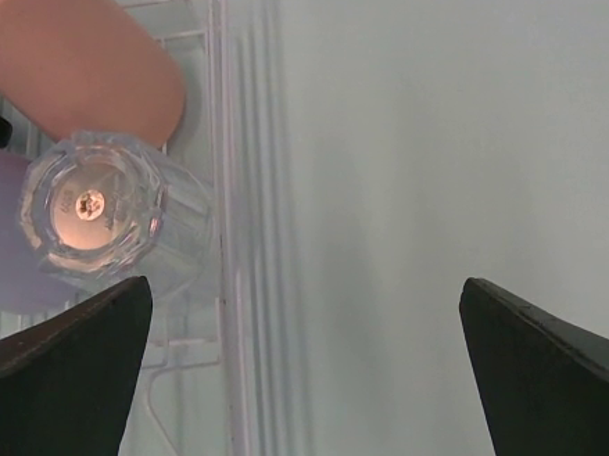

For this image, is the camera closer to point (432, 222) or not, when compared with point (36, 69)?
no
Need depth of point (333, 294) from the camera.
roughly 31.1 centimetres
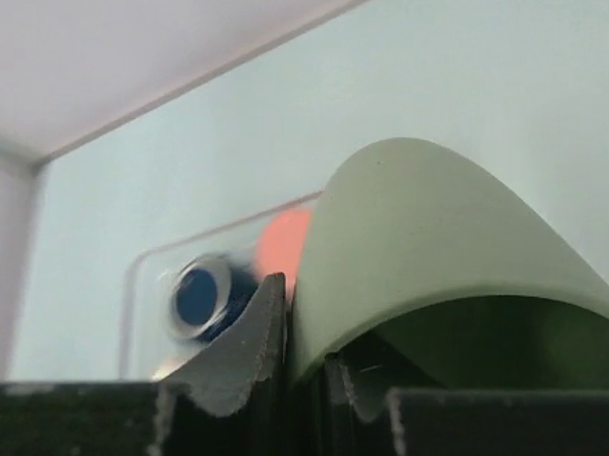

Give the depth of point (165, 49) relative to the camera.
roughly 74.2 centimetres
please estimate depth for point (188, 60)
roughly 76.3 centimetres
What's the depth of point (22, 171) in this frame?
roughly 96.9 centimetres
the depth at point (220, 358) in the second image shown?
roughly 9.0 centimetres
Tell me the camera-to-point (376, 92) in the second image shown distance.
roughly 56.7 centimetres
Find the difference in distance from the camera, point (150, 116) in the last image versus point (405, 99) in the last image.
roughly 23.7 centimetres
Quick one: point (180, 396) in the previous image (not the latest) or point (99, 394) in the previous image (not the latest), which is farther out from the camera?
point (180, 396) in the previous image (not the latest)
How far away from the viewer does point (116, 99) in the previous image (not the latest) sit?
roughly 27.4 centimetres
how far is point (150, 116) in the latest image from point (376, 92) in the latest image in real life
roughly 36.6 centimetres
